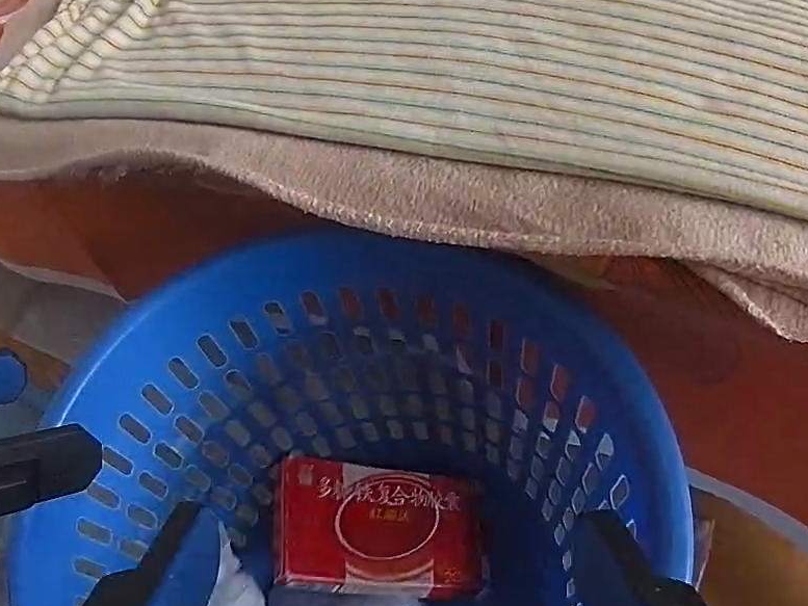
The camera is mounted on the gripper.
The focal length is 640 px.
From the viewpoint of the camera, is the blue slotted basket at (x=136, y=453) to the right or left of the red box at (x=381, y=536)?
left

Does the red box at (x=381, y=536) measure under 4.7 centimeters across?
nope

